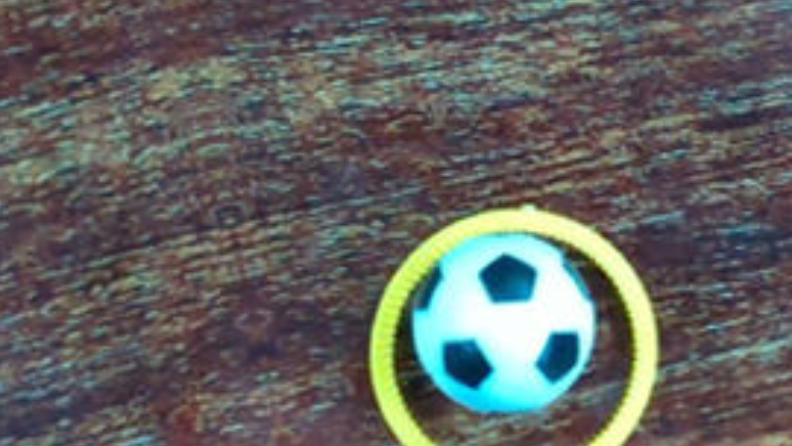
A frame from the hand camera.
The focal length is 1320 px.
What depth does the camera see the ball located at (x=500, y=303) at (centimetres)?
24.0 cm

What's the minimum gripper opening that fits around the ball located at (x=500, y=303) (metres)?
0.034 m

